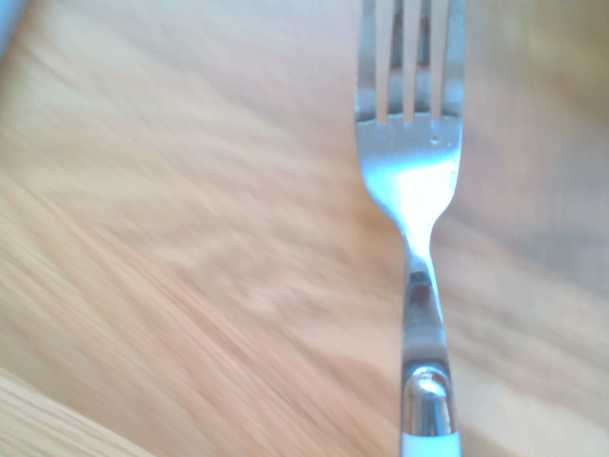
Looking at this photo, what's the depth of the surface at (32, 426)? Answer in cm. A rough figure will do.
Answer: 17 centimetres.
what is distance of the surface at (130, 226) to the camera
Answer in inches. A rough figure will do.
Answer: 7 inches.
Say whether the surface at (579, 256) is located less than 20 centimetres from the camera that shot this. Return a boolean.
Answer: True
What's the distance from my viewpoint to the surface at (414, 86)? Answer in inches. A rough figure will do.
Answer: 6 inches.
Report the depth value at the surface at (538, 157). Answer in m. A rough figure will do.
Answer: 0.16 metres.
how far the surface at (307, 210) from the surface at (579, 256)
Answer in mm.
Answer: 77 millimetres.
